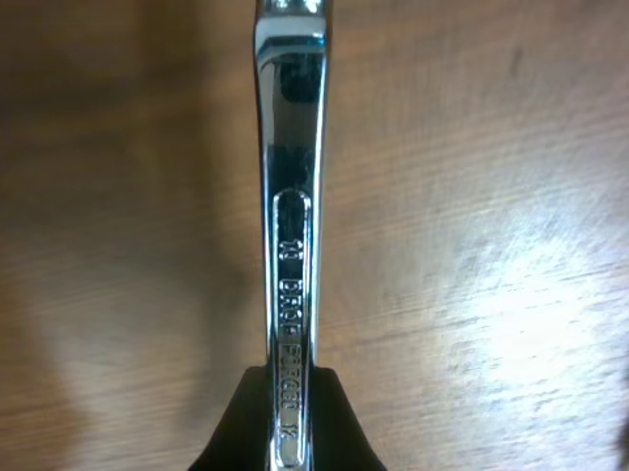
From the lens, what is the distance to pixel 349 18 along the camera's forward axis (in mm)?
93

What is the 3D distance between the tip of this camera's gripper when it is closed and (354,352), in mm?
36

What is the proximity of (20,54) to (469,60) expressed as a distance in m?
0.102

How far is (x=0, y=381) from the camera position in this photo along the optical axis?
0.125 metres

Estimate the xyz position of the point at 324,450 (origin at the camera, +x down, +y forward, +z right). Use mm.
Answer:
(31, 62, 1)

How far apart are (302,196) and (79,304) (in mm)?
84

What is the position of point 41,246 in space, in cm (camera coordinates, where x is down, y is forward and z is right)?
(0.3, 10.9, -7.3)

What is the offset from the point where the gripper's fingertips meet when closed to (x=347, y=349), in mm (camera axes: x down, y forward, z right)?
(-1, 31, 15)

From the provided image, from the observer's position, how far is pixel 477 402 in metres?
0.135

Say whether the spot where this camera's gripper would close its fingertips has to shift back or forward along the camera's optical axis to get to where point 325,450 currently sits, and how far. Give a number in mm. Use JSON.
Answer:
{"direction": "back", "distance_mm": 33}

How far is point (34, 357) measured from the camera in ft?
0.402

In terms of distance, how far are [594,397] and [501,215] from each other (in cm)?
7.2

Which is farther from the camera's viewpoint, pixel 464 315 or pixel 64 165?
pixel 464 315

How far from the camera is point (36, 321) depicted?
4.63 inches

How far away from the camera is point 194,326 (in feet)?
0.395

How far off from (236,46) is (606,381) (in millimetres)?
143

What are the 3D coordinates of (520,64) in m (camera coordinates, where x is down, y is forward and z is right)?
(-0.039, 0.099, 0.047)

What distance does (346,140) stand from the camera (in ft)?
0.338

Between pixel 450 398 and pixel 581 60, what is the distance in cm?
9.9

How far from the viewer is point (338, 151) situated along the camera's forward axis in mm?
104

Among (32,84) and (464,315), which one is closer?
(32,84)

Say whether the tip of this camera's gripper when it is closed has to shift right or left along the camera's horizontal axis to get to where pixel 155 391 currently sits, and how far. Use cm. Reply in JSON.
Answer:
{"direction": "left", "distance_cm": 4.4}

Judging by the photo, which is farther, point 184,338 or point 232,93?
point 184,338

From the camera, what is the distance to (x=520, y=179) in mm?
109

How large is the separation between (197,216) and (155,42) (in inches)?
1.64
